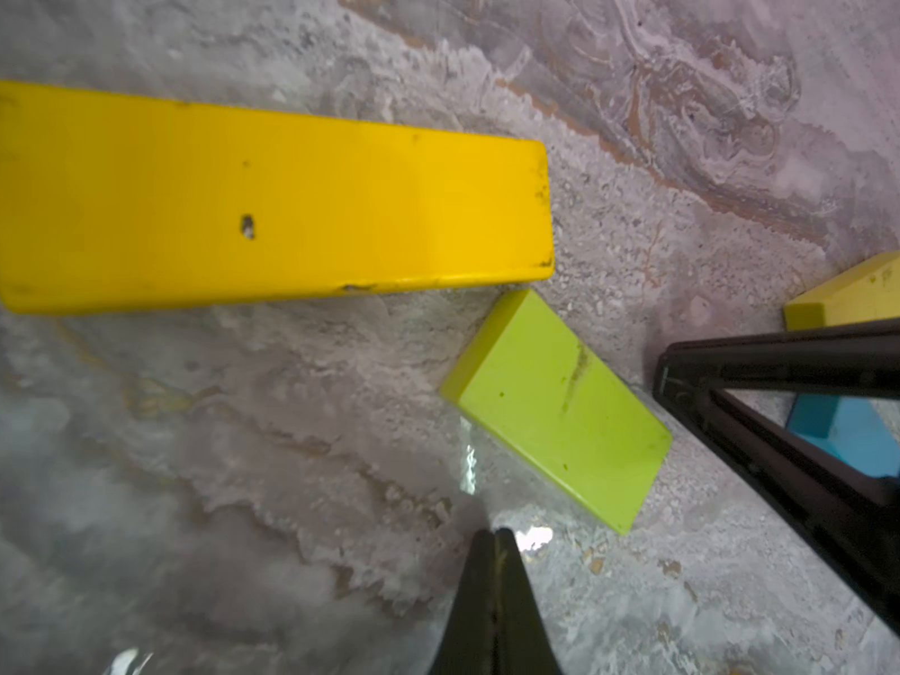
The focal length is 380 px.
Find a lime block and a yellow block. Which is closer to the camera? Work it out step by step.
Lime block: at (559, 409), depth ≈ 8.9 cm
Yellow block: at (262, 198), depth ≈ 6.3 cm
Comparison: 6.3 < 8.9
Closer to the camera: yellow block
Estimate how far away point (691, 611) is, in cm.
13.2
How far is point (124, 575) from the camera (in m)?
0.07
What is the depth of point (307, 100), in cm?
8.0
